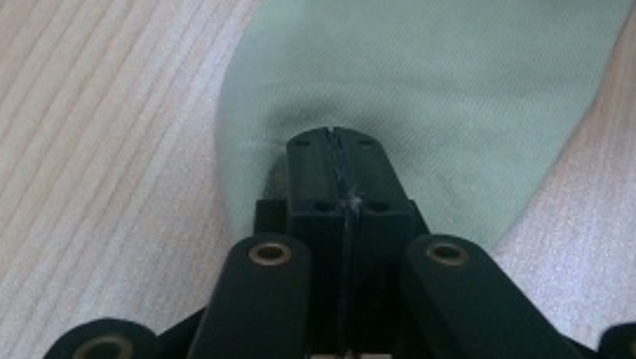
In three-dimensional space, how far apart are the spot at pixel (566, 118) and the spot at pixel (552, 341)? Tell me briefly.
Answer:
Looks like 7.5 cm.
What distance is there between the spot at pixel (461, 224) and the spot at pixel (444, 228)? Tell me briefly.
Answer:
About 0.4 cm apart.
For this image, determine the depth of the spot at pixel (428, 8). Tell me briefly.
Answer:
12.8 cm from the camera.
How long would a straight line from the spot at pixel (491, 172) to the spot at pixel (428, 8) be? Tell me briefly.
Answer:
Roughly 4.7 cm in a straight line.
